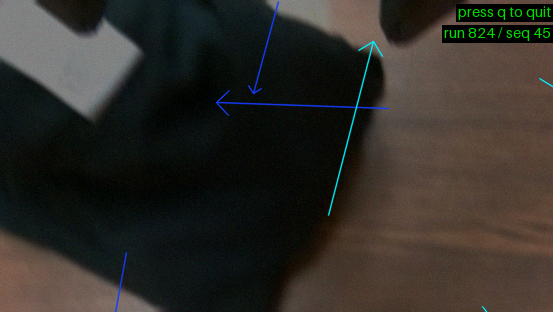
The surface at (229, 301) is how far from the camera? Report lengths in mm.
252mm
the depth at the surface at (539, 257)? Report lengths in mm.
263mm
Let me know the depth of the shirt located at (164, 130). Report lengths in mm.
256mm
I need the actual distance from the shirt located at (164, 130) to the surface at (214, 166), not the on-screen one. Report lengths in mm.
32mm
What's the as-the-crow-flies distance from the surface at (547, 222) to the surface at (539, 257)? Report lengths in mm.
20mm
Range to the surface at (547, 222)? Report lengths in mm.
270mm
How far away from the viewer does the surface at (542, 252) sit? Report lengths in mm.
263mm
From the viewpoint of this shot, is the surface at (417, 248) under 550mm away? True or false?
True
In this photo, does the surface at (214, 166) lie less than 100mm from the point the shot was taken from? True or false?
False
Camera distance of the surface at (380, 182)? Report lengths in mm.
280mm
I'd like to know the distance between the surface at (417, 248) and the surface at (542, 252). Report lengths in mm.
64mm
